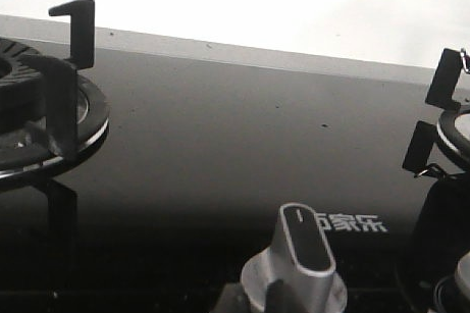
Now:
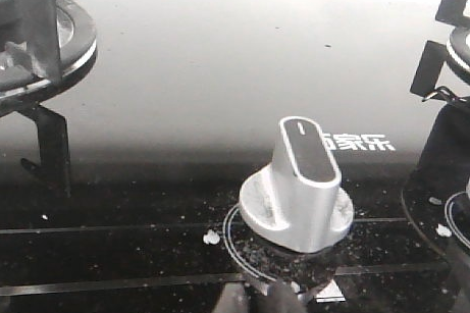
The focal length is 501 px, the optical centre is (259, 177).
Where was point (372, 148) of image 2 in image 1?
[365, 229]
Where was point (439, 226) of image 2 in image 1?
[429, 311]
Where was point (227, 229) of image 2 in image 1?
hidden
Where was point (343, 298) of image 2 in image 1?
out of view
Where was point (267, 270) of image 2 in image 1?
out of view
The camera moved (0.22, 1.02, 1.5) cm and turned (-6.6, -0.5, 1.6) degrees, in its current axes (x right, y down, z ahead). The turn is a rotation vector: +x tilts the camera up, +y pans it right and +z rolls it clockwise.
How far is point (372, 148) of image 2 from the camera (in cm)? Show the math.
Match in image 1: (365, 229)
Lens distortion: small
Corrected for the turn = (365, 229) rotated by (6.6, 0.5, -1.6) degrees = (370, 168)
Shift in y = 168 − 148 = 20 px
Pixels from centre = 168 − 177 = -9 px
Depth = (focal length × move down − pixels from centre × move ahead) ÷ shift = (501 × 1.02 − (-9) × 1.5) ÷ 20 = (511.02 − (-13.5)) ÷ 20 = 524.52 ÷ 20 = 26.2 cm
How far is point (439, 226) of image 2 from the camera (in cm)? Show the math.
Match in image 1: (429, 311)
Lens distortion: small
Corrected for the turn = (429, 311) rotated by (6.6, 0.5, -1.6) degrees = (433, 246)
Shift in y = 246 − 226 = 20 px
Pixels from centre = 246 − 177 = 69 px
Depth = (focal length × move down − pixels from centre × move ahead) ÷ shift = (501 × 1.02 − 69 × 1.5) ÷ 20 = (511.02 − 103.5) ÷ 20 = 407.52 ÷ 20 = 20.4 cm
